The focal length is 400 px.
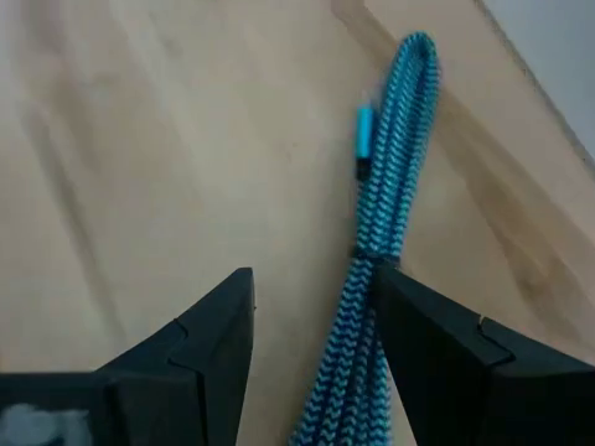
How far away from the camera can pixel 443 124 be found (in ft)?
0.459

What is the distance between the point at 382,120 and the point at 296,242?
0.048m

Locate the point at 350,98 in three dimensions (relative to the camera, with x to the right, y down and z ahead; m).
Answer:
(0.018, -0.044, 0.141)

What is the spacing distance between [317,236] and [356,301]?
0.024 metres

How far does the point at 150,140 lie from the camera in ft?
0.436

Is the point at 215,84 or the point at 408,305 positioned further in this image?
the point at 215,84

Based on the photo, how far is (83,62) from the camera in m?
0.141

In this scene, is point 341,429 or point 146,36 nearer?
point 341,429

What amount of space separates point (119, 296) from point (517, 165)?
0.439ft

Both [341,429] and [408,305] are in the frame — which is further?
[341,429]

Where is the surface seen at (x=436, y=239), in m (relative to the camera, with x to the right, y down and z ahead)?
(0.043, 0.005, 0.127)

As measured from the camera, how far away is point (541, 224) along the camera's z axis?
130mm

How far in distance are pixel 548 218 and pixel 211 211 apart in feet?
0.354

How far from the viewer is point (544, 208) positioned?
5.19 inches

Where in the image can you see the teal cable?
[383, 223]

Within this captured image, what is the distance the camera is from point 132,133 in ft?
0.438

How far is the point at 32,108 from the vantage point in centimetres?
13.5

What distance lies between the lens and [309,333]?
11.6 centimetres
